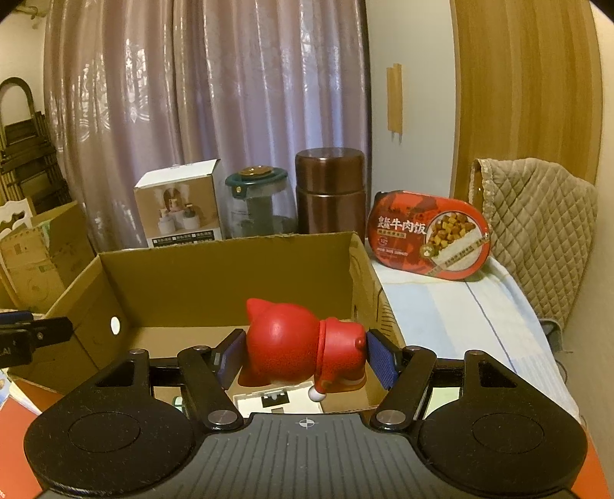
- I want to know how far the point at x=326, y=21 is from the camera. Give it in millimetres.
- ~920 millimetres
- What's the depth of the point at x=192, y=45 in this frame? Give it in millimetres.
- ~922 millimetres
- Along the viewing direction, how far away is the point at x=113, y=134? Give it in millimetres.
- ~1140 millimetres
